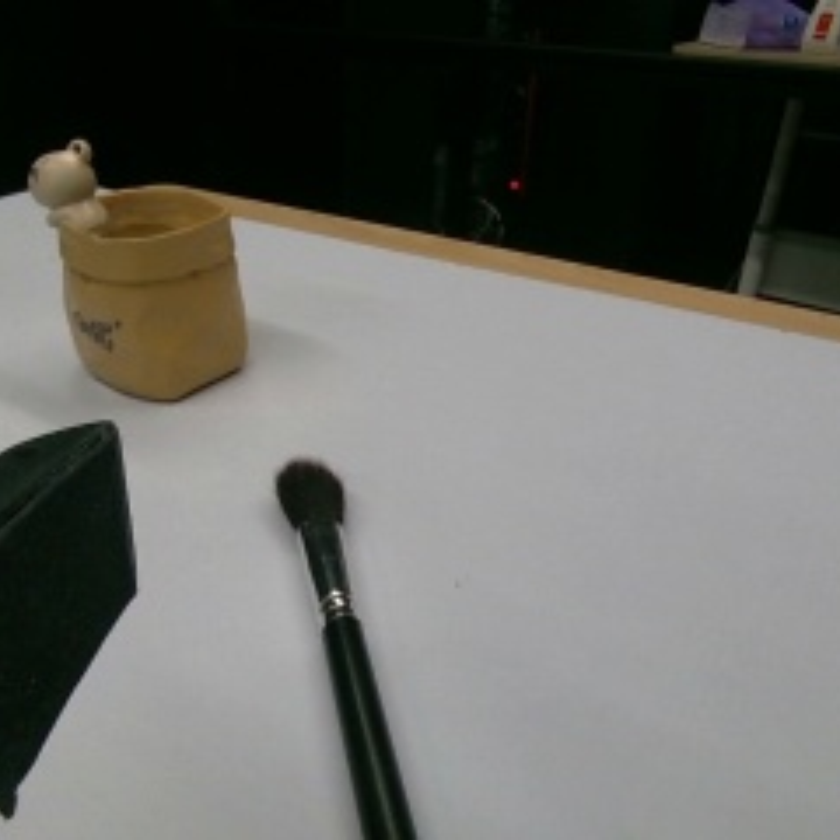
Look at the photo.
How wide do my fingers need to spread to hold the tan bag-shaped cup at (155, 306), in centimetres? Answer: 7.3 centimeters
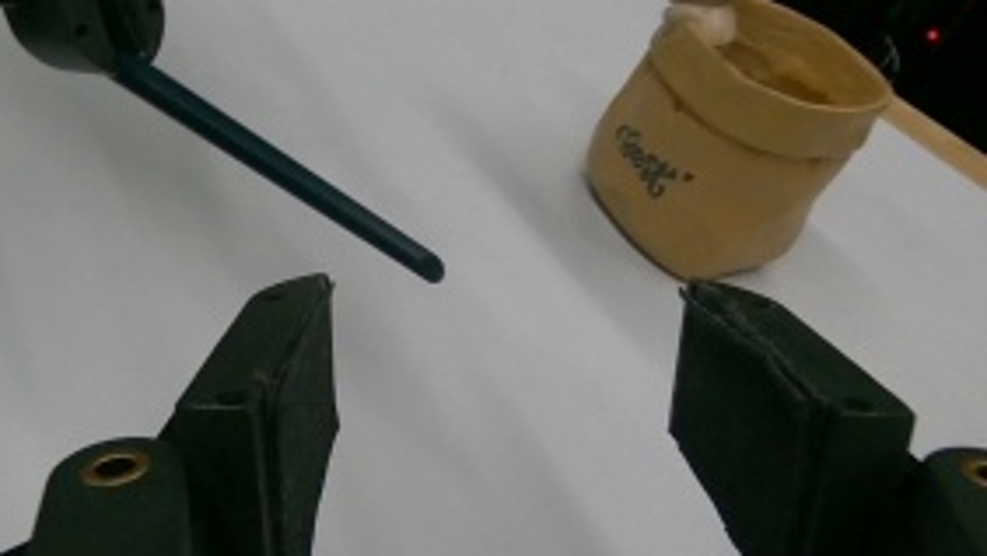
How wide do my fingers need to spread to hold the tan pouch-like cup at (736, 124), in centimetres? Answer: 7.3 centimeters
